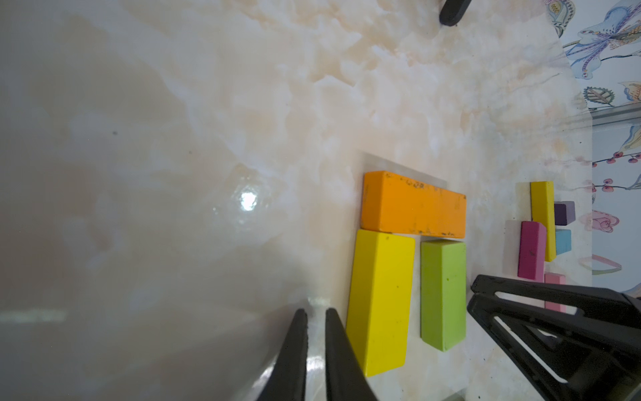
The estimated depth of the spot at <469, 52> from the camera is 0.19 metres.
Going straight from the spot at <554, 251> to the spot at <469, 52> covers 0.26 metres.
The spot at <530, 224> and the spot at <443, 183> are 0.17 metres apart.
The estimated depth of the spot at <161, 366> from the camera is 0.07 metres.
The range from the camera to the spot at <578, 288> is 0.15 metres.
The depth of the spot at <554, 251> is 0.28 metres.
